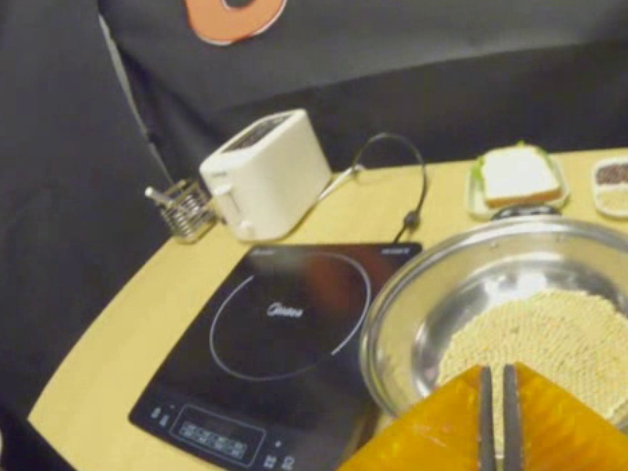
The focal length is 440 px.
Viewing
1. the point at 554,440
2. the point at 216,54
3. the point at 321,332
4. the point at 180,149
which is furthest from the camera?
the point at 180,149

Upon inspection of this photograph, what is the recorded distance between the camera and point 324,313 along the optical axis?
462mm

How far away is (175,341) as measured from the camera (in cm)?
59.3

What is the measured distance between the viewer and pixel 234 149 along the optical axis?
71.7 centimetres

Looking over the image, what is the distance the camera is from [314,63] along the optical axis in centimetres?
84.8

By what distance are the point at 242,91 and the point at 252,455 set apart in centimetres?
85.3

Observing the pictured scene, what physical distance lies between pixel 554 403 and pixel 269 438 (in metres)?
0.30

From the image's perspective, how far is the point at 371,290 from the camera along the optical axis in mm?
465

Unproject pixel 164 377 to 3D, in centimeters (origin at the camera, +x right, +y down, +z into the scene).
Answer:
(-18.7, 17.8, 45.5)

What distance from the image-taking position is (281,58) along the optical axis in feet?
2.86

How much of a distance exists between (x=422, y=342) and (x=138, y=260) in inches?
37.82

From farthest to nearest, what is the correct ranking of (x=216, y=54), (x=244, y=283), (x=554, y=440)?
(x=216, y=54) → (x=244, y=283) → (x=554, y=440)

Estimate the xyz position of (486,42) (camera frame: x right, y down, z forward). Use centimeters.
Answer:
(28.8, -40.2, 67.3)

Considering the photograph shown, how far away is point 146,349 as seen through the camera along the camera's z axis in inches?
23.61

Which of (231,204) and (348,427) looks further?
(231,204)

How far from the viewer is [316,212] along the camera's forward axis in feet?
2.55

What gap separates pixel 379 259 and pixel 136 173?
86.6cm

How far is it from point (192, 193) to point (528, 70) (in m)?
0.69

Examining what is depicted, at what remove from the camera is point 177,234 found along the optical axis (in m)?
0.84

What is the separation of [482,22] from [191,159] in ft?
2.72

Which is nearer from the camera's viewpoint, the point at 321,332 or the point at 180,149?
the point at 321,332

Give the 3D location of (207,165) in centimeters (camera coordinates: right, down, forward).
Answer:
(-18.2, -12.0, 69.4)

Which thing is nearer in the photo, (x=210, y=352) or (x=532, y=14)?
(x=210, y=352)
